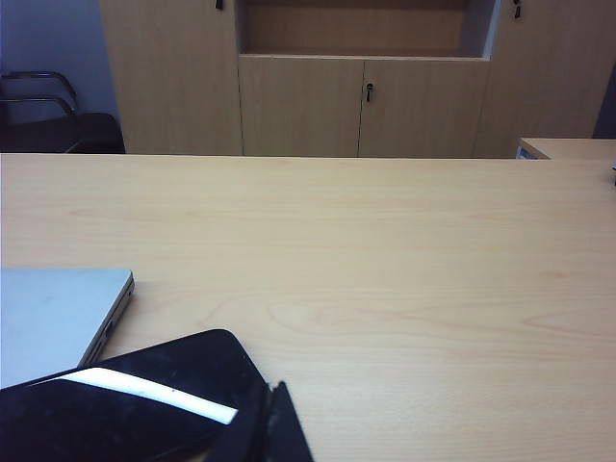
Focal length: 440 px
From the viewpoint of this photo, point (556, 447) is 26.1 centimetres away.
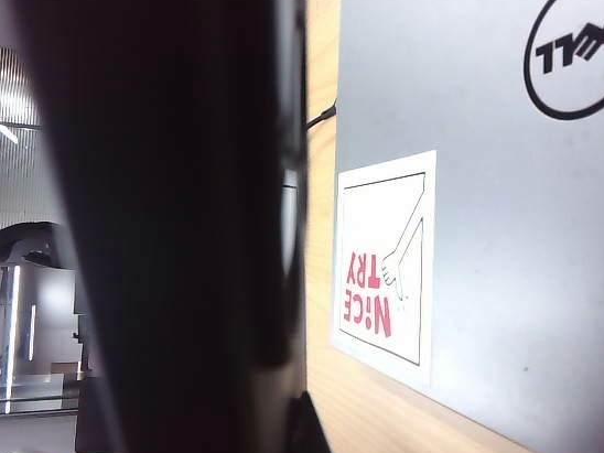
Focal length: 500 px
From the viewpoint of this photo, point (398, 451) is 24.5 centimetres away.
